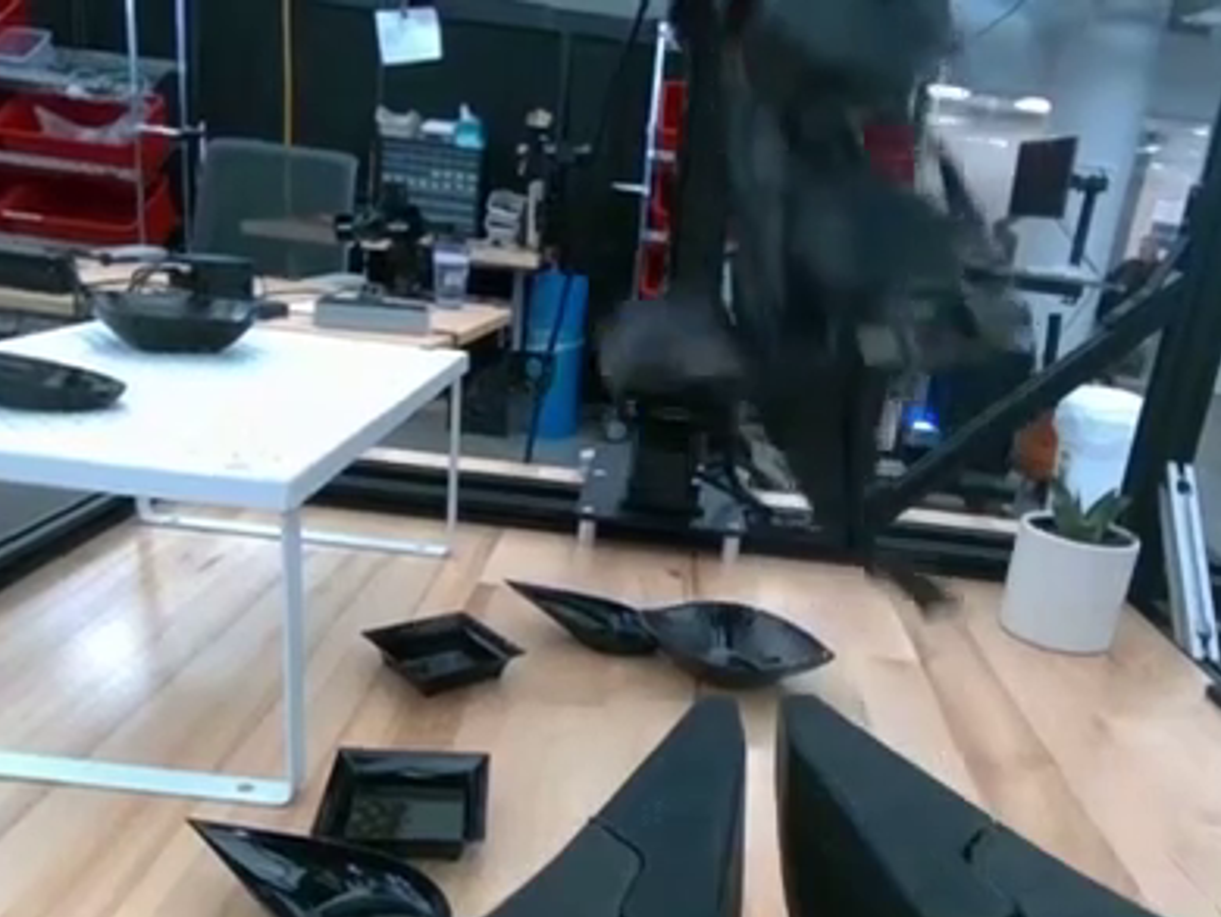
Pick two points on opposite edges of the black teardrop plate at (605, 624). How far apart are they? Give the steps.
Real size ≈ 8.2 cm
Edge pixels: (526, 600), (657, 643)
Apparent size = sqrt((657 - 526)^2 + (643 - 600)^2) = 138 px
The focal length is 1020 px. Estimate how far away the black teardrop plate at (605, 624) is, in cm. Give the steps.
Depth = focal length * real size / apparent size = 1020 * 8.2 / 138 = 60.6 cm
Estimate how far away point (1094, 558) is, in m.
0.64
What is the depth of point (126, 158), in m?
3.24
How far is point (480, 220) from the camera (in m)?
3.44
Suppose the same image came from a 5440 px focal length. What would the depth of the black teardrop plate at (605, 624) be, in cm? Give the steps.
Depth = focal length * real size / apparent size = 5440 * 8.2 / 138 = 323.2 cm
